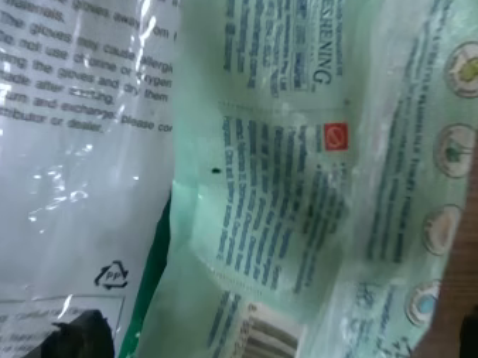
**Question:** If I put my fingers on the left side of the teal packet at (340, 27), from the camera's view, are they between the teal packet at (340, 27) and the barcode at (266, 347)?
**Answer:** yes

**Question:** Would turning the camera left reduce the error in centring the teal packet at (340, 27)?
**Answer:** no

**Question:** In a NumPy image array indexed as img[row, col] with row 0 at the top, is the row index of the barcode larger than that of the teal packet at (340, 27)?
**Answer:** yes

